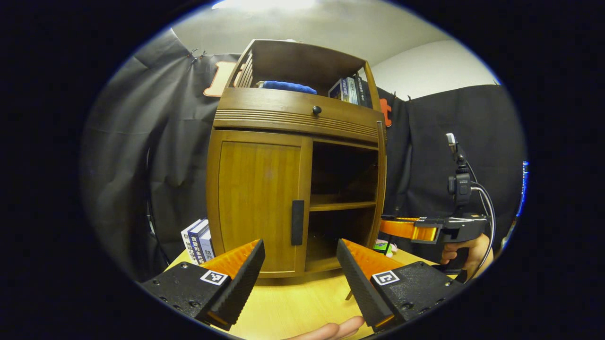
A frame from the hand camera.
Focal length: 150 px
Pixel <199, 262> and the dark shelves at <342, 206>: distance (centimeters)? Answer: 52.3 centimeters
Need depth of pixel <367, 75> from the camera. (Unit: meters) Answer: 0.519 meters
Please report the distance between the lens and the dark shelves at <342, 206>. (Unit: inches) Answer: 16.6 inches
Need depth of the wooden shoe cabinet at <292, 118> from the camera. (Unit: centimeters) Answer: 37.8 centimeters
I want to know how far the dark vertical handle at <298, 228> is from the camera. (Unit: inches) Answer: 14.3 inches
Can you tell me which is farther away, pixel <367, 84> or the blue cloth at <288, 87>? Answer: Pixel <367, 84>
